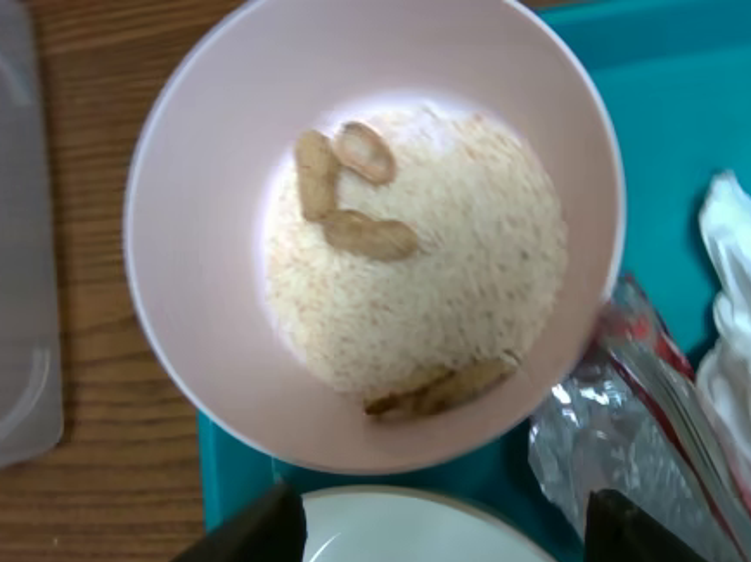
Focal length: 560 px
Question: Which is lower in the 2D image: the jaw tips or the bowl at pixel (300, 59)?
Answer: the jaw tips

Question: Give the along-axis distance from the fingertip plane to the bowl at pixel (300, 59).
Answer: approx. 9.6 centimetres

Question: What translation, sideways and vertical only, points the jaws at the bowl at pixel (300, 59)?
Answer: 3.9 centimetres left and 6.7 centimetres up

